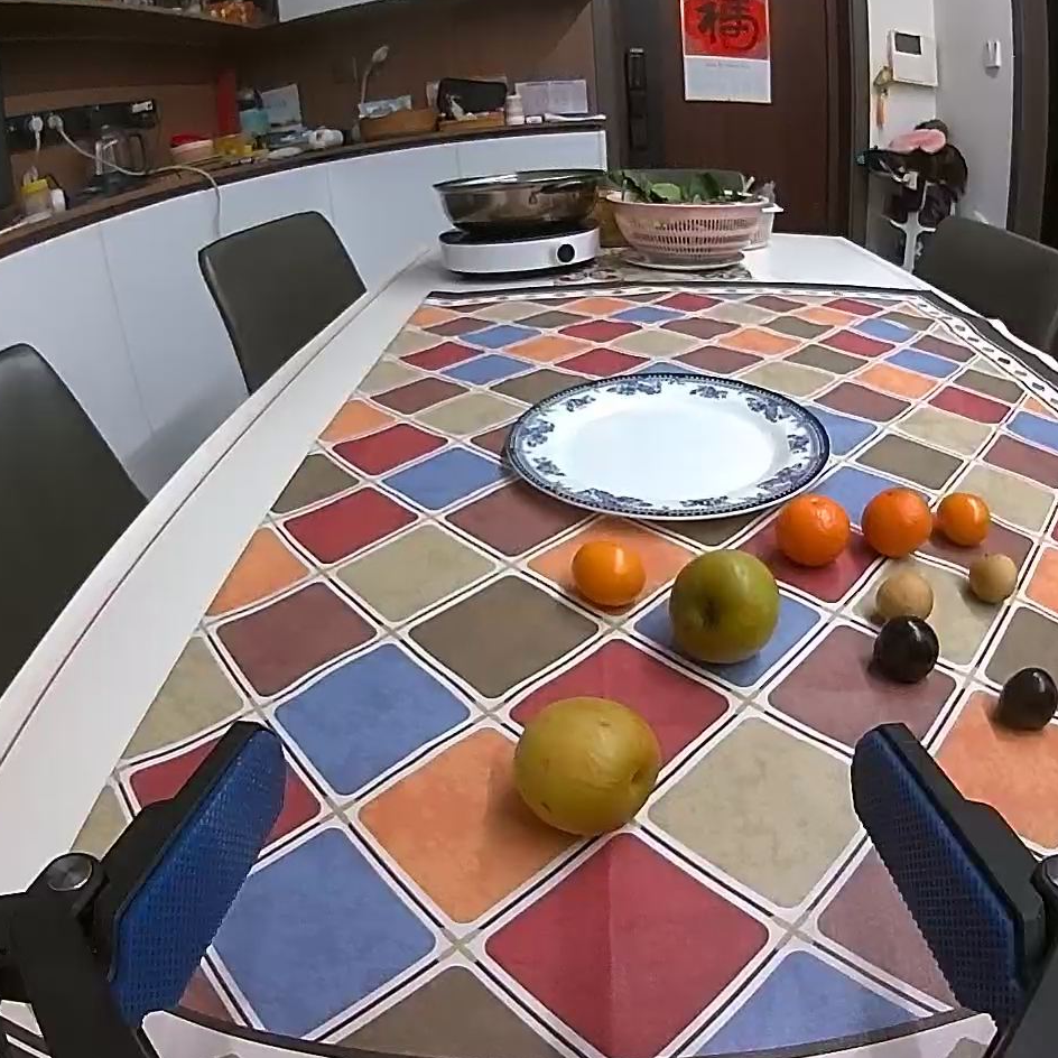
If you had to point to where the green apple isn't, would you point left or right of centre?

Left

Would cropping away the right half of this picture keep the part of the blue-rimmed white plate near (772, 428) in view?

No

For someone facing the lens head-on, which arm, right or left, would have to reach across their body to touch the green apple?

Right

